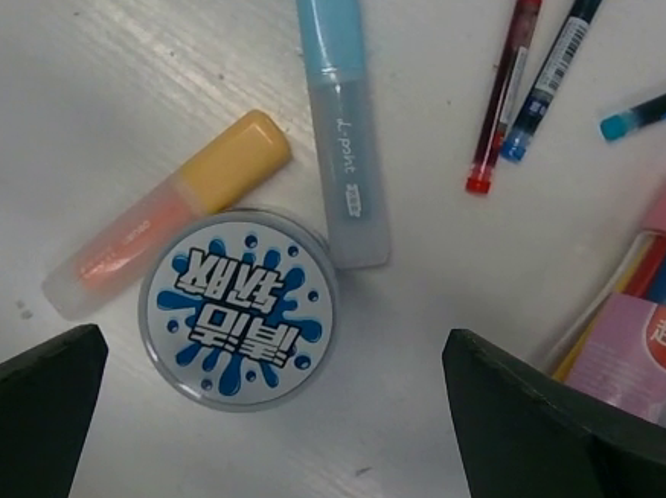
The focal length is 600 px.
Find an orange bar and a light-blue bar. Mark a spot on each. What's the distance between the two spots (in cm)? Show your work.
Orange bar: at (166, 215), depth ≈ 23.8 cm
Light-blue bar: at (342, 111), depth ≈ 22.9 cm
Difference across the image ≈ 7.9 cm
Depth difference = 23.8 - 22.9 = 0.9 cm
Total distance = sqrt(difference across the image^2 + depth difference^2) = sqrt(7.9^2 + 0.9^2) = 8.0 cm
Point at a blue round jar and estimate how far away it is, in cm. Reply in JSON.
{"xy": [236, 309], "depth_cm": 18.5}
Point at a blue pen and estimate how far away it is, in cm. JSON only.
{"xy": [570, 35], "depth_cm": 23.0}
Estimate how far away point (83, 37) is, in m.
0.242
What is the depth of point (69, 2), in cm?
24.0
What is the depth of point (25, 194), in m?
0.251
